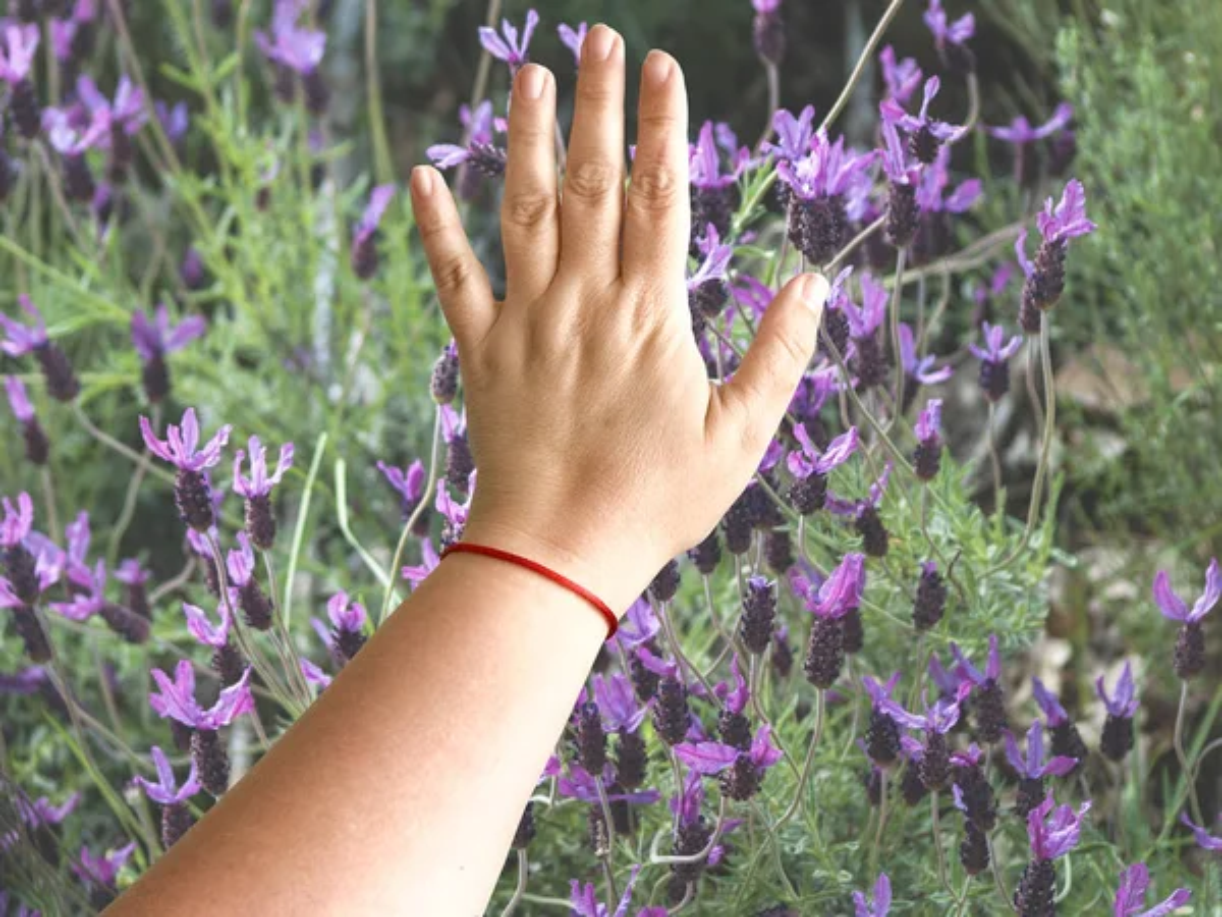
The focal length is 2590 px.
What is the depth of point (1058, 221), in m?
0.98
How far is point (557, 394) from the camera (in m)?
0.83
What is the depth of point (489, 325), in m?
0.86
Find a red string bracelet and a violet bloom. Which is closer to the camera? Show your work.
Red string bracelet: at (542, 573), depth ≈ 79.4 cm
Violet bloom: at (1188, 618), depth ≈ 104.7 cm
Compare the depths: 79.4 < 104.7
Closer to the camera: red string bracelet
